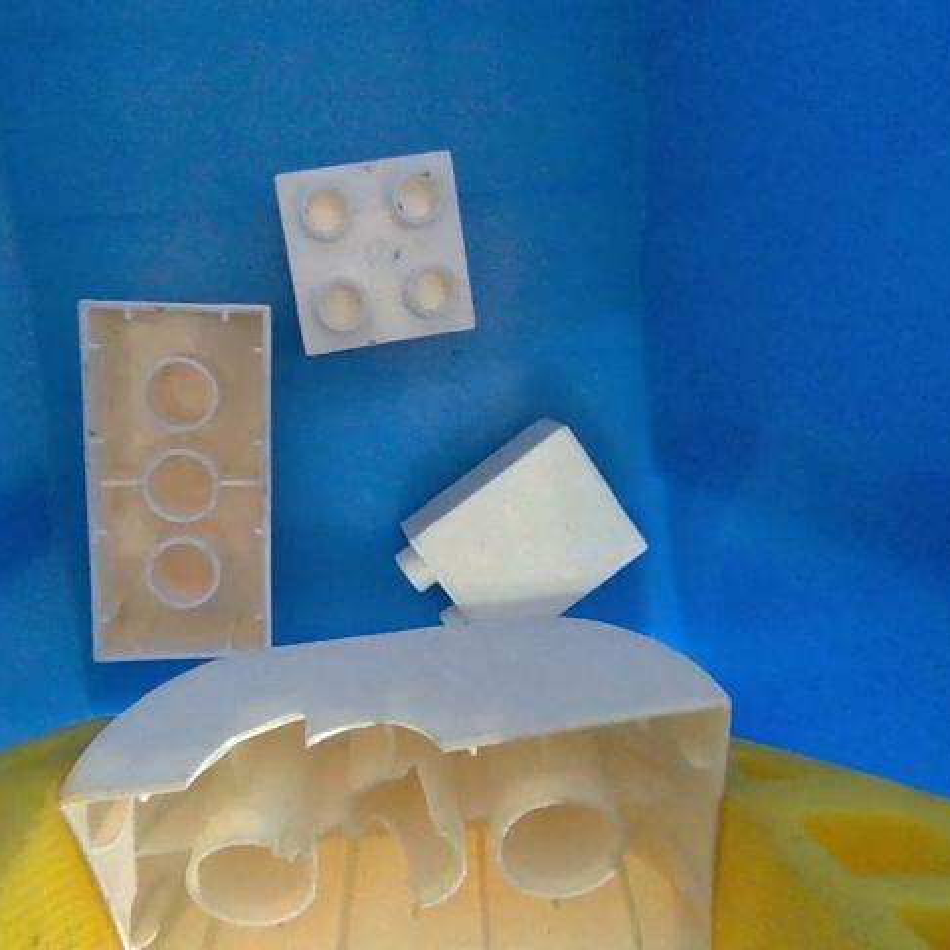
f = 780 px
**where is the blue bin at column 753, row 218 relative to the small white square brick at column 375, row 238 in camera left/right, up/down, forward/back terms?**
Right by 2.4 in; up by 0.0 in; back by 0.4 in.

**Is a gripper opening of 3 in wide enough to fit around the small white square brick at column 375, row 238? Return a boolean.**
True

